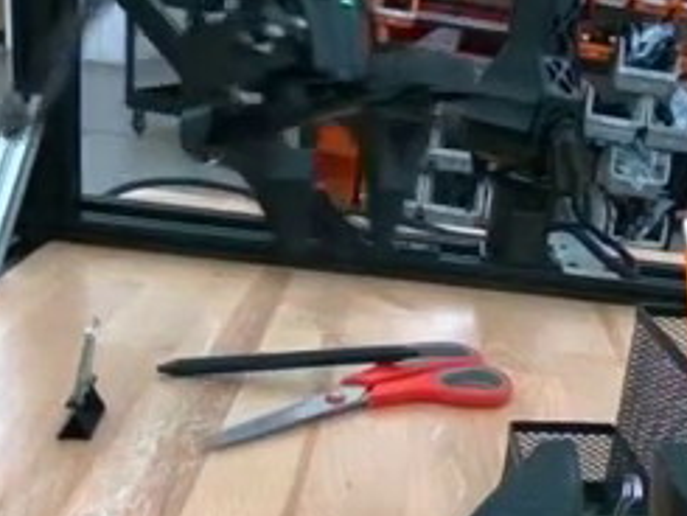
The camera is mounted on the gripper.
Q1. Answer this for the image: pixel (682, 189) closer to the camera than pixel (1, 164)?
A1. No.

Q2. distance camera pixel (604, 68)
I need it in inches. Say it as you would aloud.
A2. Eighty-seven inches.

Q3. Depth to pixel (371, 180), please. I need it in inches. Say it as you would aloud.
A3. Twenty inches.

